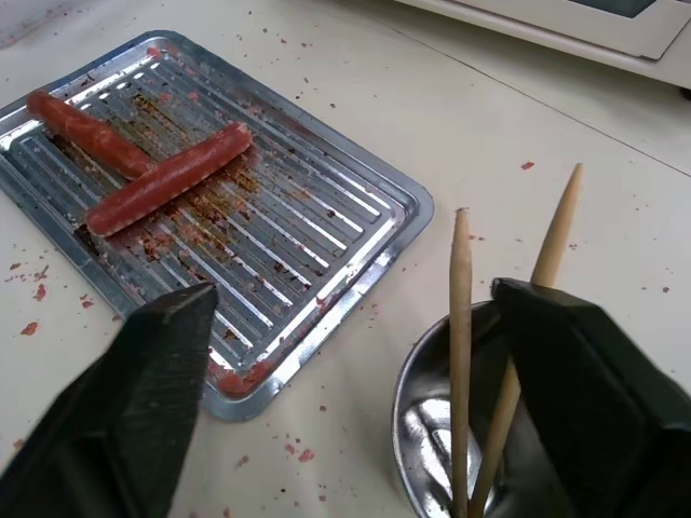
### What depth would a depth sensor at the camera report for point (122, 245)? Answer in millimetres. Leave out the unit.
212

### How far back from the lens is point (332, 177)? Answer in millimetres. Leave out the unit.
236

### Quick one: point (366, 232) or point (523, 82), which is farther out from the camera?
point (523, 82)

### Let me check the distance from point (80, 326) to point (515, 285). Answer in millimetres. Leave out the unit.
194

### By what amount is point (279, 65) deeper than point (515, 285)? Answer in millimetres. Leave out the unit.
189

